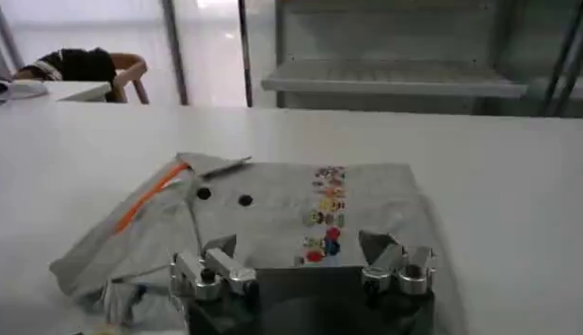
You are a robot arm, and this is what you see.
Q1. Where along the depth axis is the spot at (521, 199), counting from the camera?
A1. Estimated at 13.2 inches.

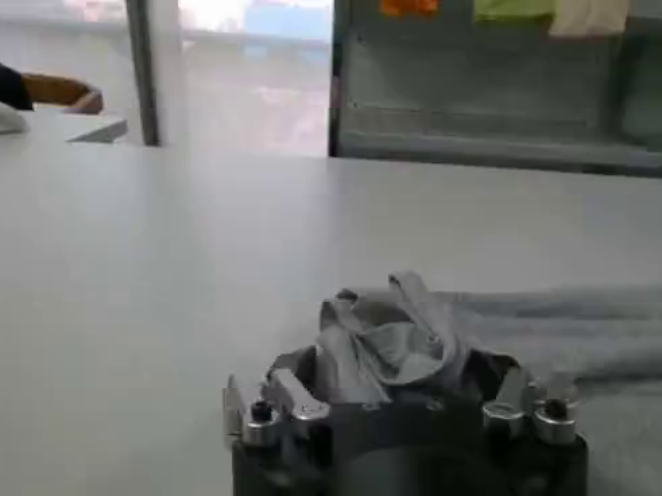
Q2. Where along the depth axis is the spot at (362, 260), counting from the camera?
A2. Estimated at 13.3 inches.

